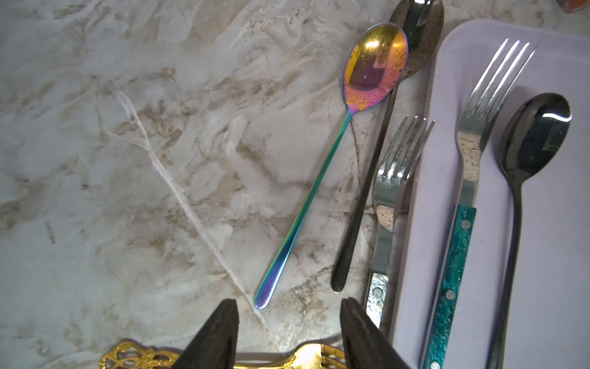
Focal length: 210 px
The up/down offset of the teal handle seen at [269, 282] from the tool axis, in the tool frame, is 3.6 centimeters down.
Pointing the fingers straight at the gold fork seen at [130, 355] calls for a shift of 11.8 centimeters left and 8.0 centimeters down.
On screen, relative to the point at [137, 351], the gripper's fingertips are higher.
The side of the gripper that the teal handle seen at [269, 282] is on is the left.
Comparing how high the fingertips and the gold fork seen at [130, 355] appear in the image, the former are higher.
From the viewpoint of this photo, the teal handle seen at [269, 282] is 15.2 centimeters away.
